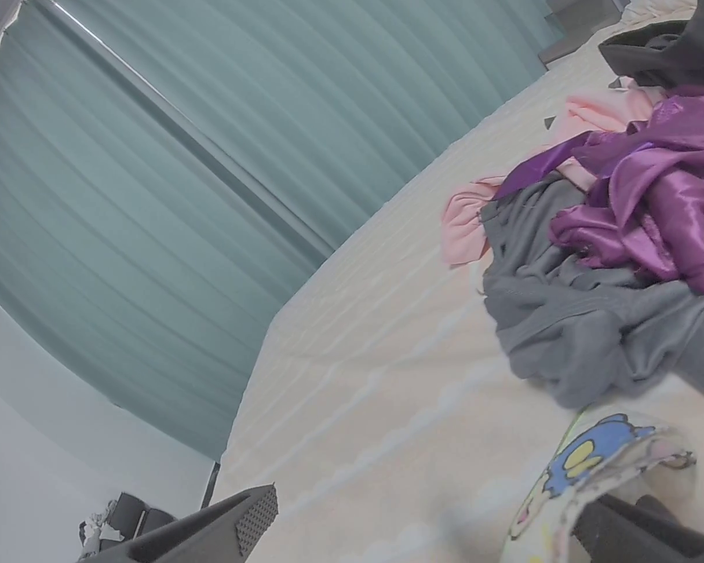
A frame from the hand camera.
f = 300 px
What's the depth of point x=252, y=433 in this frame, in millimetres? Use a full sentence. Along the camera's viewing axis, point x=252, y=433 is 459 mm out.
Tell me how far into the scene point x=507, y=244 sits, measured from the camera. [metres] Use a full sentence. Looking through the camera, point x=507, y=244 is about 0.193 m away.
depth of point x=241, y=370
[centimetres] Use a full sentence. Seen from the camera, point x=241, y=370 lies at a depth of 159.3 cm.
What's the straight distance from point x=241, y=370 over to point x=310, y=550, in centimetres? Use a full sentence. Taking depth into account, point x=241, y=370 and point x=310, y=550 are 155.8 cm apart.
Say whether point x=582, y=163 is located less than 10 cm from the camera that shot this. No
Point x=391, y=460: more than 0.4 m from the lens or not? No
